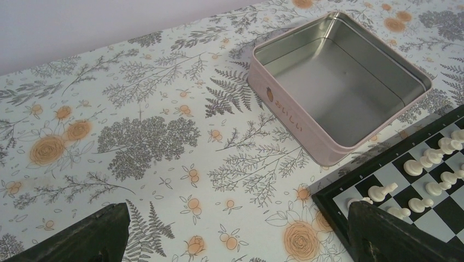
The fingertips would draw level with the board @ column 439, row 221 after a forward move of 5 in.
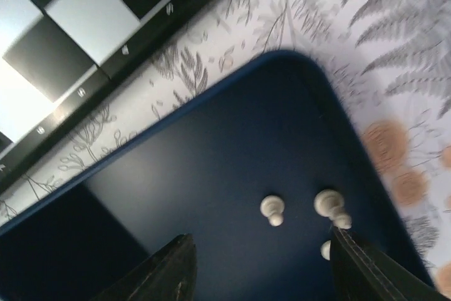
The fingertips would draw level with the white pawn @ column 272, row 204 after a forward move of 3 in.
